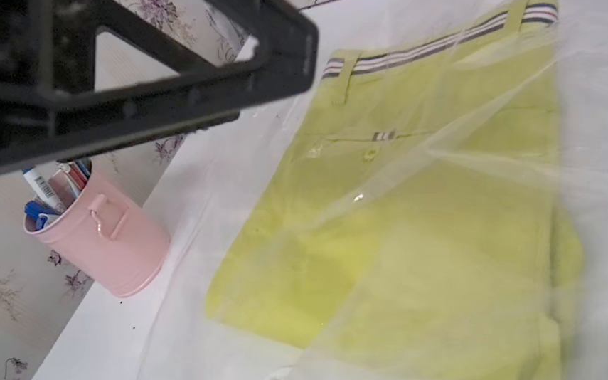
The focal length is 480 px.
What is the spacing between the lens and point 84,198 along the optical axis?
0.454 meters

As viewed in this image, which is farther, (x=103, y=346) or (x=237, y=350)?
(x=103, y=346)

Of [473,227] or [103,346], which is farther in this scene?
[103,346]

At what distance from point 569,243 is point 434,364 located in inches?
4.44

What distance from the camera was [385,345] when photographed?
1.066ft

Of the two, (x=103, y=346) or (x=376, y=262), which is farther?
(x=103, y=346)

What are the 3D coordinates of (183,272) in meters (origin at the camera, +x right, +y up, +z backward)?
(-0.128, -0.084, -0.499)

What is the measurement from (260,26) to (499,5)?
0.445m

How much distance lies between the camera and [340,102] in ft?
1.787

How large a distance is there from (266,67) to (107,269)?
0.414 metres

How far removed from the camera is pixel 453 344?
0.989 ft

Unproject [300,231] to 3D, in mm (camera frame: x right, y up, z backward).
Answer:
(-3, -38, -446)

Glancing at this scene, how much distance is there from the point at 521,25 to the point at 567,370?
309 mm

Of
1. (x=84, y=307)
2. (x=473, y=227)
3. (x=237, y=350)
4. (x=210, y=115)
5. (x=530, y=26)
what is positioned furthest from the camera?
(x=84, y=307)

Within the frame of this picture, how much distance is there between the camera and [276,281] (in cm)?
41.8

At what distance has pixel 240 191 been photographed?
540 mm

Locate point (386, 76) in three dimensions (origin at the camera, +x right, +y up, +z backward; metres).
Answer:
(0.087, 0.106, -0.533)

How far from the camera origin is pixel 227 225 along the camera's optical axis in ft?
1.681

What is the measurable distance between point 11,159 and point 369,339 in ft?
0.903

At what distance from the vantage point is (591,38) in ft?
1.391

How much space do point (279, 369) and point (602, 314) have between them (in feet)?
0.718

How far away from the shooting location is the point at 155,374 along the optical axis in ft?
1.383

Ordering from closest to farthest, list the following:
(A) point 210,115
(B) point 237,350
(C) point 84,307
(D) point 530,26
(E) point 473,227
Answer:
(A) point 210,115 < (E) point 473,227 < (B) point 237,350 < (D) point 530,26 < (C) point 84,307
